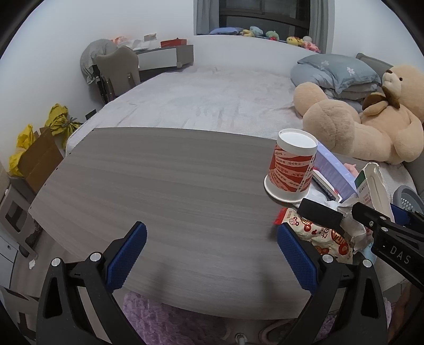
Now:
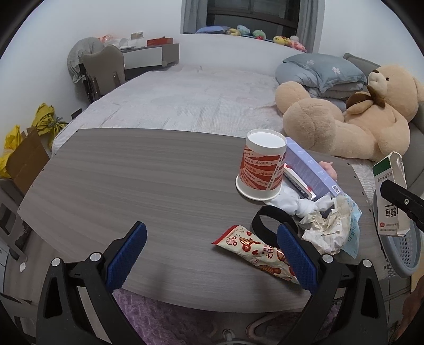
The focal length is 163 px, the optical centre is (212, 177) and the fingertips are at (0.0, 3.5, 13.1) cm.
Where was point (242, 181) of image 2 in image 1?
[272, 182]
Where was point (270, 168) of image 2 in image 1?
[302, 169]
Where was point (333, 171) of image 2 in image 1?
[358, 174]
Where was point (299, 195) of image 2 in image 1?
[326, 198]
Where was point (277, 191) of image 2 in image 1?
[306, 193]
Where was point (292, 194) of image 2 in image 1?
[320, 197]
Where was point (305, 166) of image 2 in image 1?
[332, 168]
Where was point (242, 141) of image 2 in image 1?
[266, 141]
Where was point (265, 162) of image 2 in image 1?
[297, 163]
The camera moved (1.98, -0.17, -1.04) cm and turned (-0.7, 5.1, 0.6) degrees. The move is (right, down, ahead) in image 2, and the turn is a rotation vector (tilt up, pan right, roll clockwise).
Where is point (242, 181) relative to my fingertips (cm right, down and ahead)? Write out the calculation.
In image 1: (272, 182)
Lens distortion: too large to triangulate
Depth by eye ≈ 22.6 cm
Right of the camera = (x - centre x) × depth / focal length = (242 - 212) × 22.6 / 163 = 4.2 cm
Down from the camera = (y - centre y) × depth / focal length = (181 - 177) × 22.6 / 163 = 0.6 cm
From the fingertips = (right, down, depth) - fingertips = (4.2, 0.6, 22.6) - (0.0, 3.5, 13.1) = (4.2, -2.9, 9.5) cm
Would closing now pinch that exact spot? no
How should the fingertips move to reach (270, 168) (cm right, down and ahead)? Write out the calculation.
In image 1: (302, 169)
Lens distortion: too large to triangulate
Depth by eye ≈ 19.1 cm
Right of the camera ≈ 7.1 cm
Down from the camera ≈ -1.2 cm
From the fingertips = (right, down, depth) - fingertips = (7.1, -1.2, 19.1) - (0.0, 3.5, 13.1) = (7.1, -4.7, 6.0) cm
Would closing now pinch that exact spot? no
